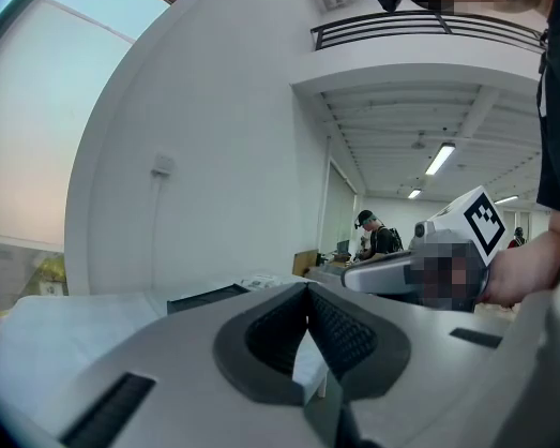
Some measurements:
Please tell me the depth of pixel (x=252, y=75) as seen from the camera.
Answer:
35.7 in
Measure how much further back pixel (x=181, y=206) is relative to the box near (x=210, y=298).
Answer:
11.3 in
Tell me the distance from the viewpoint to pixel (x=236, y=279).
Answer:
33.3 in
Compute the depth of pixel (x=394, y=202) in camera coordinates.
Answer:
169.3 in
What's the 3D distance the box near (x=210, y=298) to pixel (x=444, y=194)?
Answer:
232.5 in
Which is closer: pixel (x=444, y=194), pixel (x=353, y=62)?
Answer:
pixel (x=353, y=62)
